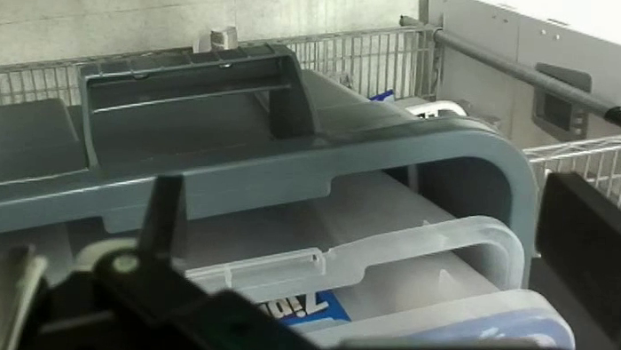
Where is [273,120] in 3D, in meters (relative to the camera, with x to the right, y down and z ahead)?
(-0.025, -0.037, 0.434)

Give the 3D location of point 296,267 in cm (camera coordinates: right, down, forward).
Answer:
(-0.9, 5.4, 38.4)

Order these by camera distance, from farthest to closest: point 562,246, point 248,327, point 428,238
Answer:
point 428,238 > point 562,246 > point 248,327

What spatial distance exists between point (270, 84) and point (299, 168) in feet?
0.267

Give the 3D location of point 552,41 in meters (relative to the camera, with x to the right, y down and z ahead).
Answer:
(0.387, -0.217, 1.080)

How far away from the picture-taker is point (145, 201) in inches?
13.37

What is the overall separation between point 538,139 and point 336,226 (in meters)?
0.811

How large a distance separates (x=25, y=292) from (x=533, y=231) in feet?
1.247

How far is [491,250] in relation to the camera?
42.4cm

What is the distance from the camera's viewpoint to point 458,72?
135.3cm

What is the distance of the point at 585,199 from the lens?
0.487 feet

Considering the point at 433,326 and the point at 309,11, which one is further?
the point at 309,11

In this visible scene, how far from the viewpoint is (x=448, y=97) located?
1406 mm

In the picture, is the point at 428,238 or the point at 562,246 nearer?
the point at 562,246

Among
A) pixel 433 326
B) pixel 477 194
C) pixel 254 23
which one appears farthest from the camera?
pixel 254 23

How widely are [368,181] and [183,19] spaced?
901 mm

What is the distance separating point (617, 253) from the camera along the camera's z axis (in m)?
0.136

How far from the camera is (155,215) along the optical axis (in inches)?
5.17

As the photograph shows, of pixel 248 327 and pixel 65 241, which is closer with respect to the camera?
pixel 248 327

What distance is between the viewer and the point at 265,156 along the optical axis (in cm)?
35.8

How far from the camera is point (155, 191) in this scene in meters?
0.142

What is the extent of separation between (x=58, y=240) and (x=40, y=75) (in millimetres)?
902

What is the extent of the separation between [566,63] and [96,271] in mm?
1061
